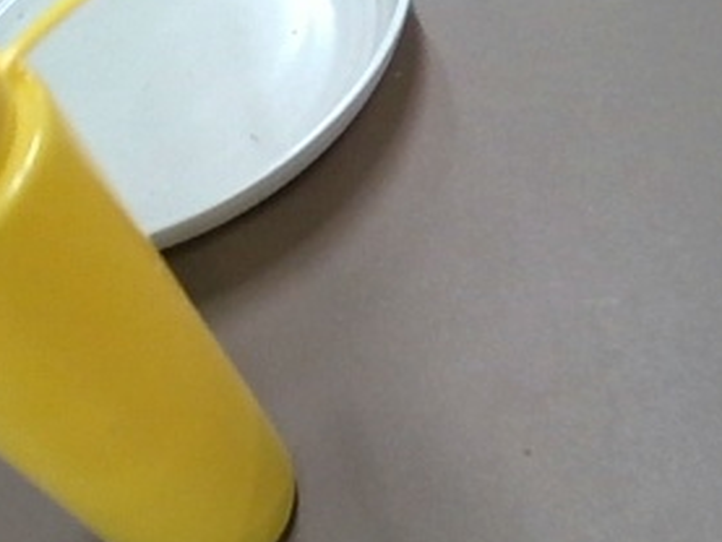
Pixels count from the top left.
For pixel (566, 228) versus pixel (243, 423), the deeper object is pixel (566, 228).
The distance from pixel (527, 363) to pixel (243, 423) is 0.081 metres.
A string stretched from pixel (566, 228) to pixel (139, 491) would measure 0.140 metres.
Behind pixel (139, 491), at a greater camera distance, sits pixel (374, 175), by 0.109 metres.
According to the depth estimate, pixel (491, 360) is 0.258 metres from the camera.
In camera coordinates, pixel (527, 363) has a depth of 0.256 metres.
